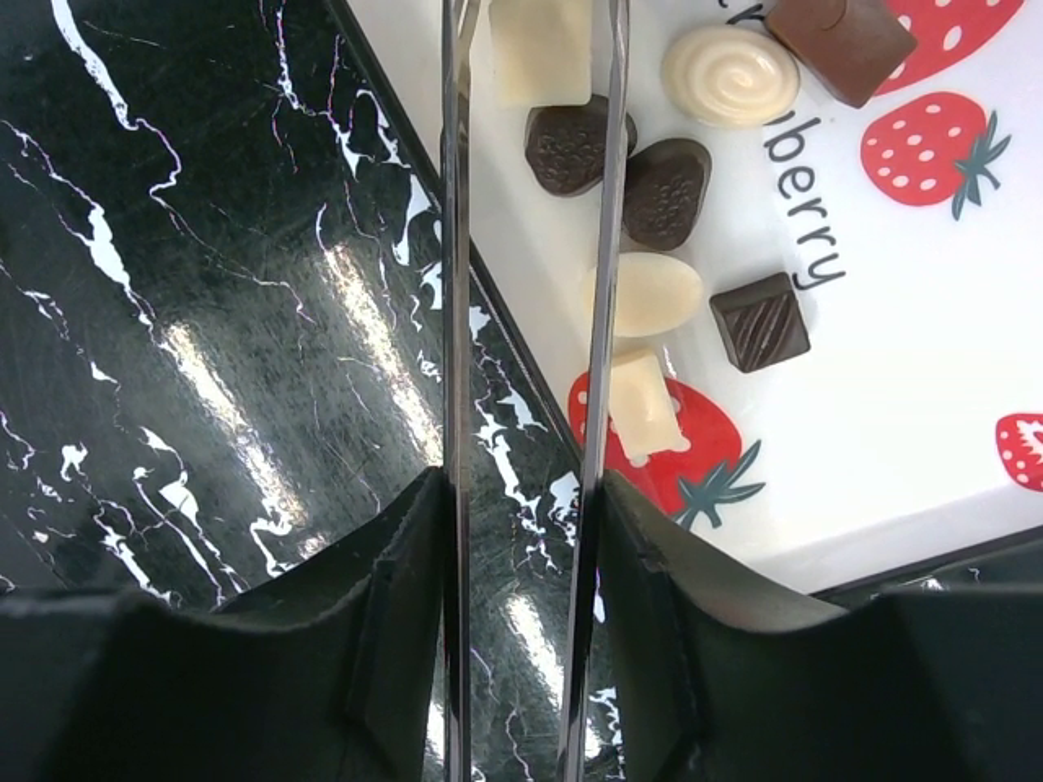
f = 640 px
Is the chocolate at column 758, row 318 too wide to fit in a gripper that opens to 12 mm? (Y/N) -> Y
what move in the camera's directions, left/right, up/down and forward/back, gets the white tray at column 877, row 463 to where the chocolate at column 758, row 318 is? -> left 57 mm, then up 50 mm, then back 32 mm
